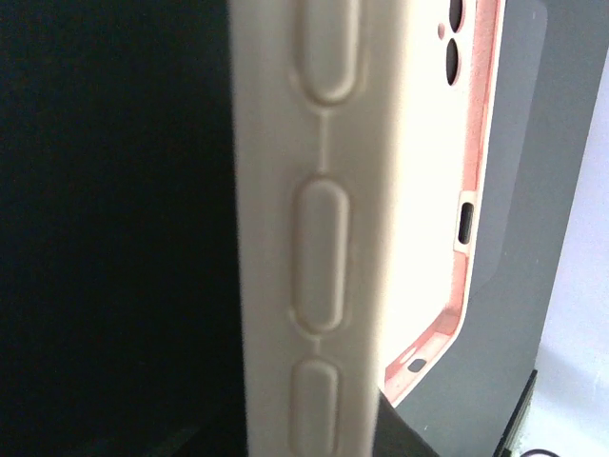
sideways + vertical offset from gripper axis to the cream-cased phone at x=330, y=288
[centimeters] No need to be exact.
Right 0 centimeters, then up 4 centimeters
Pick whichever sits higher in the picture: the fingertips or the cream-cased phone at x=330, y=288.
The cream-cased phone at x=330, y=288
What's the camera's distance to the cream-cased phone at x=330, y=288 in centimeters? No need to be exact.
5 centimeters
